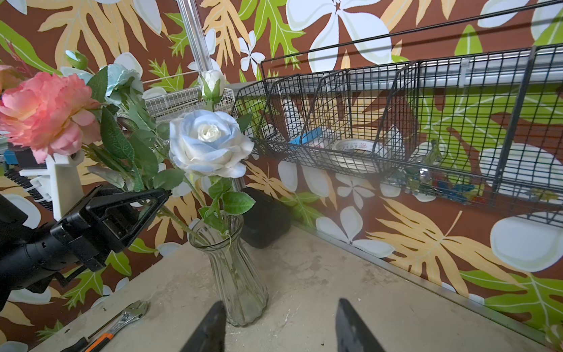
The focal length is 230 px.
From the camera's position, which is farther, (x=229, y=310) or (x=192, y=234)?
(x=229, y=310)

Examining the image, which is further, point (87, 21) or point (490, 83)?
point (87, 21)

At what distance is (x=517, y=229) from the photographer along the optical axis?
351 mm

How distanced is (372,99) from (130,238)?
431mm

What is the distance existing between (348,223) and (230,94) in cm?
46.8

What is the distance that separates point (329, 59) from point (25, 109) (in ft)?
1.42

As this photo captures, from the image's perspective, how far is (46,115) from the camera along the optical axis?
0.22 meters

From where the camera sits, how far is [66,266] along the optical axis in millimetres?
266

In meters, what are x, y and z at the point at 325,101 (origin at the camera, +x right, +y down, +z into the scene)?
(0.092, -0.147, 0.486)

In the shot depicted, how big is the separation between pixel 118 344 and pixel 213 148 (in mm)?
518

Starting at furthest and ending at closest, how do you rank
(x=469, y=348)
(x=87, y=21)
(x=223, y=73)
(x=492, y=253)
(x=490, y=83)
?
(x=223, y=73) > (x=87, y=21) > (x=492, y=253) > (x=469, y=348) > (x=490, y=83)

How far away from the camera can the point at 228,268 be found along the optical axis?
0.40 meters

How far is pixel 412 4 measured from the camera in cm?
32.5

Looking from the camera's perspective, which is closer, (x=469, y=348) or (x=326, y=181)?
(x=469, y=348)

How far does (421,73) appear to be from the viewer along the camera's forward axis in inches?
12.82

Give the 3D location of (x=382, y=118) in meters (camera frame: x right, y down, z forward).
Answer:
(0.174, -0.091, 0.396)

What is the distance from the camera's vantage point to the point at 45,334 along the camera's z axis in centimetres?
56.1

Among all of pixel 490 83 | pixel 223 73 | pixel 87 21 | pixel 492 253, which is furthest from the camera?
pixel 223 73

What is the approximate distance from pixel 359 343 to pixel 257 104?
615 mm

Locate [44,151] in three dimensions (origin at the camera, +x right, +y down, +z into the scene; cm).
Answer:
(-23.8, -2.2, 22.5)

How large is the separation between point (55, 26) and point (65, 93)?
0.43 m

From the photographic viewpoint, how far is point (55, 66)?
0.49m

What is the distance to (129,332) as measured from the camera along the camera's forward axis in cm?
49.2
